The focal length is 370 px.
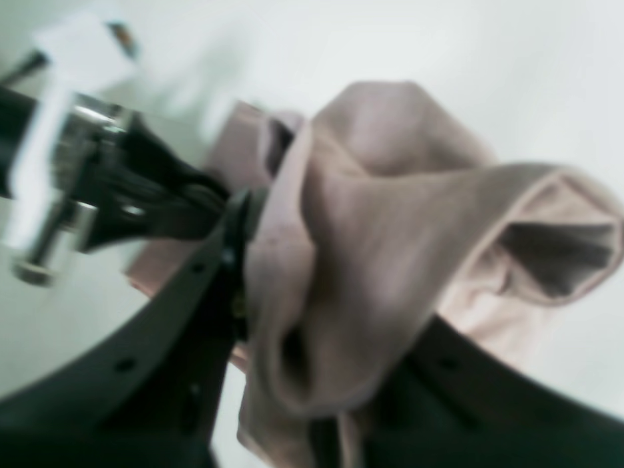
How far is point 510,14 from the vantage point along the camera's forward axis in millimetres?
272

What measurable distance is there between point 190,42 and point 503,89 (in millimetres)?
249

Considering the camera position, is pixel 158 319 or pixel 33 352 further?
pixel 33 352

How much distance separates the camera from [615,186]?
25.0cm

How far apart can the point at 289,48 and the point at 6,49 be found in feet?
0.911

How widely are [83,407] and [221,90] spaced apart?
284mm

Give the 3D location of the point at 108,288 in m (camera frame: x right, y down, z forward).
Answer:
(-0.162, 0.044, 0.281)

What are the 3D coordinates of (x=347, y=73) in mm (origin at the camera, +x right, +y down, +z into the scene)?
(27, -123, 281)

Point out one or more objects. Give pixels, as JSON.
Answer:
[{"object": "T-shirt", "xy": [395, 226]}]

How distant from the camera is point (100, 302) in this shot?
0.918 feet

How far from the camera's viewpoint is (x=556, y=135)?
0.261 m

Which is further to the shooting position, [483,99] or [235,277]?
[483,99]

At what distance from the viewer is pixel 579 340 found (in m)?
0.235

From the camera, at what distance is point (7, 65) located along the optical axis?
1.065 ft

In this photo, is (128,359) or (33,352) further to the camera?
(33,352)

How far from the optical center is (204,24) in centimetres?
30.4

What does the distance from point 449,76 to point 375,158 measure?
194mm

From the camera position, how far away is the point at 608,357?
0.231 m
